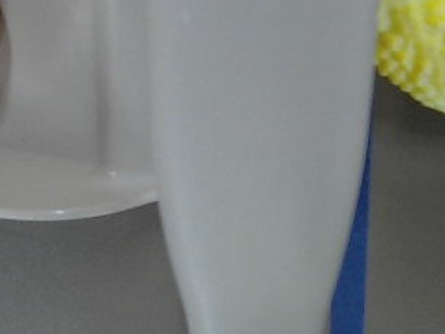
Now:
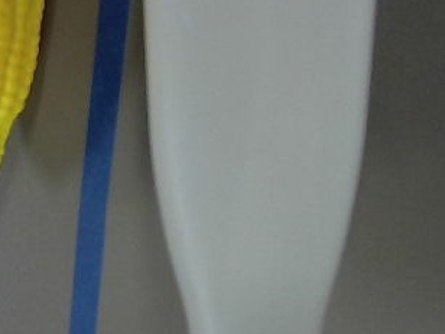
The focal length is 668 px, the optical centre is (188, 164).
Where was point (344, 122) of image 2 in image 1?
moved
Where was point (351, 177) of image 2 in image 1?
moved
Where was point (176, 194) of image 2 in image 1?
moved
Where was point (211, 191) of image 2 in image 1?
moved
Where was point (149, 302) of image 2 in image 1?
out of view
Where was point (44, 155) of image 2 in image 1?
out of view
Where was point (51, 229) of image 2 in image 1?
out of view
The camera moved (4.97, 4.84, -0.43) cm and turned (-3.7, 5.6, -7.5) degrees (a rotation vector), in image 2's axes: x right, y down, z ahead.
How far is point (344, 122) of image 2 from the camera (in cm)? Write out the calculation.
In image 1: it moved, so can't triangulate
Depth by eye ~ 10.6 cm
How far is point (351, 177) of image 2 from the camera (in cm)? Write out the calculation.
In image 1: it moved, so can't triangulate
Depth by eye ~ 10.9 cm
